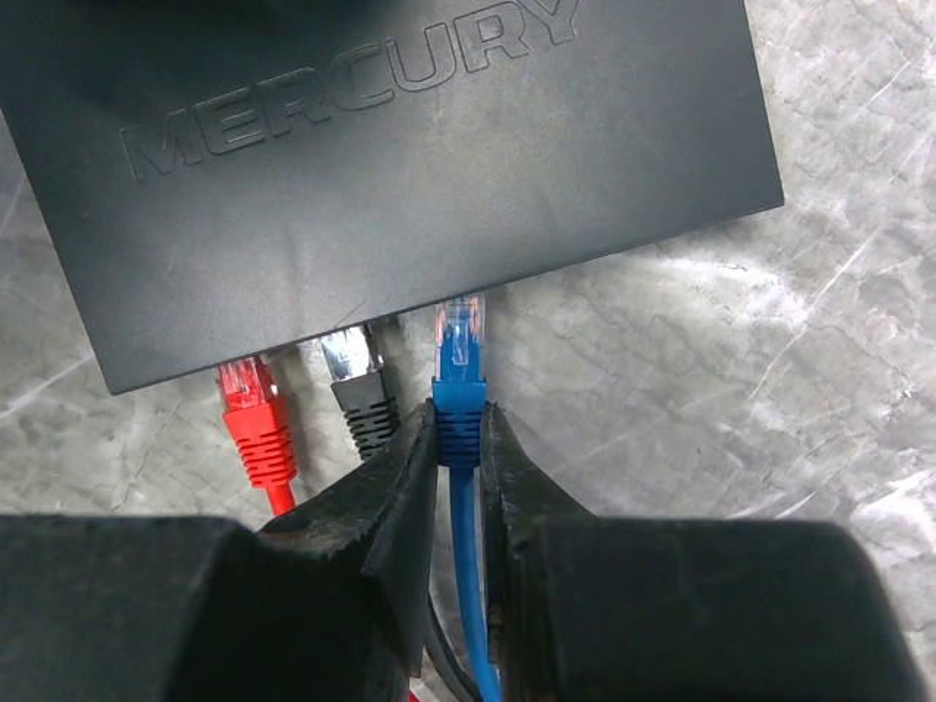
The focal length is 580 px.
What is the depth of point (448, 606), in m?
0.166
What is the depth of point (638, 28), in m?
0.116
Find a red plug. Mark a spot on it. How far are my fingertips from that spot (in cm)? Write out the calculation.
Where the fingertips would meet: pixel (458, 419), depth ≈ 14.9 cm
Red plug: pixel (258, 413), depth ≈ 14.3 cm
Forward = object depth − fingertip depth = 14.3 − 14.9 = -0.6 cm
Right of the fingertips ≈ -5.0 cm
Down from the fingertips ≈ -0.2 cm
Distance = √(forward² + right² + down²) = √((-0.6)² + (-5.0)² + (-0.2)²) = 5.0 cm
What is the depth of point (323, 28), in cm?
11.9
